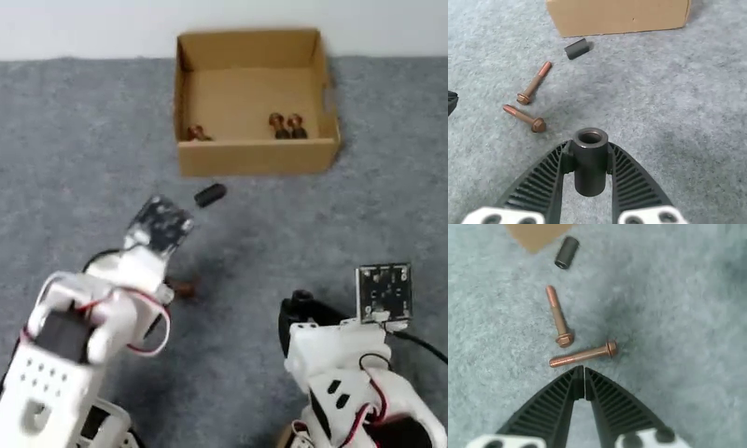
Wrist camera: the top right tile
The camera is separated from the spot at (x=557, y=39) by 0.341 meters.
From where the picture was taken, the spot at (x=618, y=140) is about 0.244 meters away.
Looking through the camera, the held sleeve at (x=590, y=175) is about 0.119 meters away.
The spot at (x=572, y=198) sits 0.226 meters from the camera.
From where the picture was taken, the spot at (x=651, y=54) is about 0.288 meters away.
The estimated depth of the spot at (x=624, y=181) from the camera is 0.095 meters.
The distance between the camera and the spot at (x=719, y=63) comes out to 0.260 meters.
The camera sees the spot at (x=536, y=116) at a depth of 0.282 meters.
